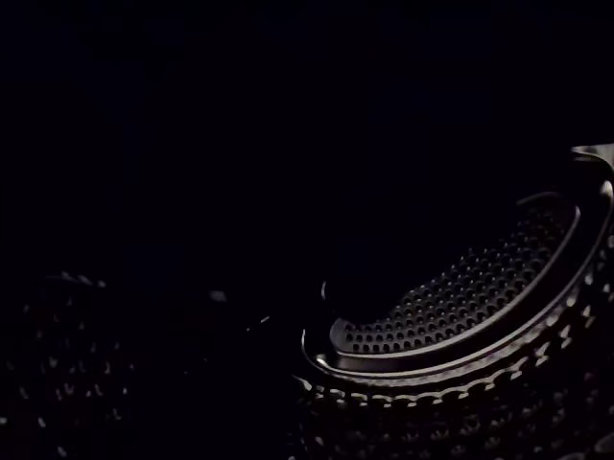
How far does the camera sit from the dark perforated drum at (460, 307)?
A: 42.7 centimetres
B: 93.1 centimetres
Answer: A: 42.7 centimetres
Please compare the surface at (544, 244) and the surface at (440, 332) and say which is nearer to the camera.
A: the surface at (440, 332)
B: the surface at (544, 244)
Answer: B: the surface at (544, 244)
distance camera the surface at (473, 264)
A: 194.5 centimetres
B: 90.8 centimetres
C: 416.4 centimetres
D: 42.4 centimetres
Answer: D: 42.4 centimetres
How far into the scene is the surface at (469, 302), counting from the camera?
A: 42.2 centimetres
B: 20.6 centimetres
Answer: A: 42.2 centimetres
